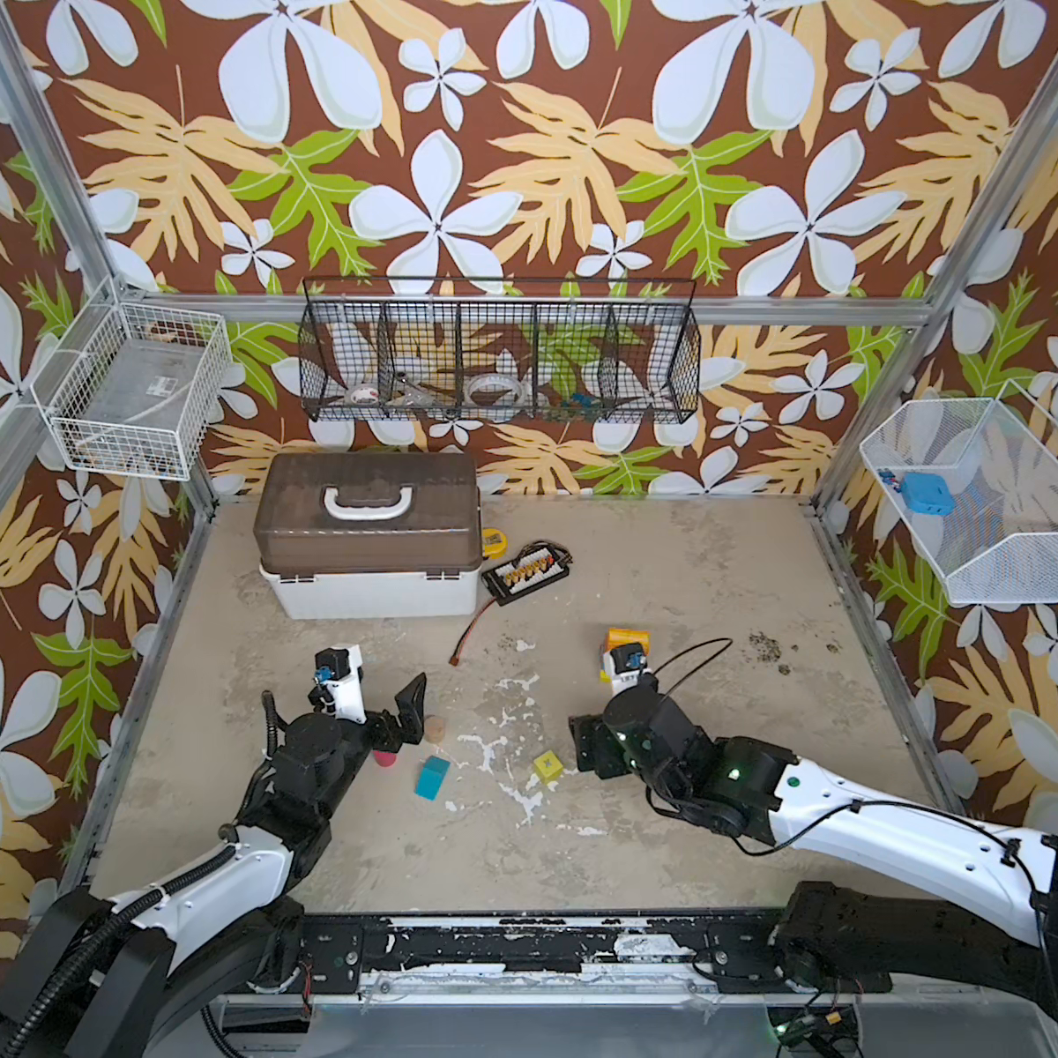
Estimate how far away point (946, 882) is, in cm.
46.6
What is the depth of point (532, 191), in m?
0.834
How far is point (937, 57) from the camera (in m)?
0.733
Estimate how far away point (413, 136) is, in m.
0.787
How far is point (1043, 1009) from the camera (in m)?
0.452
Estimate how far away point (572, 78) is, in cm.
73.9
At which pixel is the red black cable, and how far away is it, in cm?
(457, 658), 101.0 cm
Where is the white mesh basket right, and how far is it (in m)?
(999, 509), 0.837 m
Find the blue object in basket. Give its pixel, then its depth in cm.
(923, 494), 87.2 cm
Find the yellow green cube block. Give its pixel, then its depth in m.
(547, 765), 0.877 m
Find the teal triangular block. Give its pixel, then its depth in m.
(429, 775), 0.883 m
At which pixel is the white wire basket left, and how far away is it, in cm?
(133, 391), 87.0 cm
